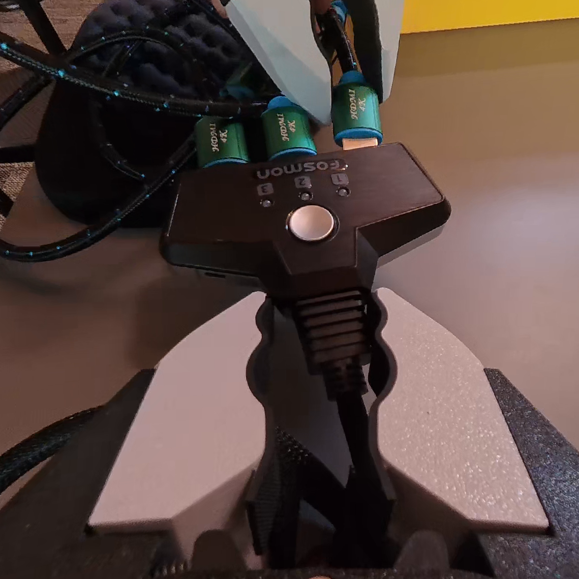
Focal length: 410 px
**In this picture, how far from the camera is pixel (x=553, y=442)?**
approximately 7.0 cm

**What's the distance to pixel (x=521, y=537) from the camera position?**
approximately 5.6 cm

**Checking: how far is pixel (x=446, y=474) from my camera right now?**
approximately 6.6 cm

**What's the depth of pixel (x=230, y=178) in this frame?**
approximately 15.2 cm

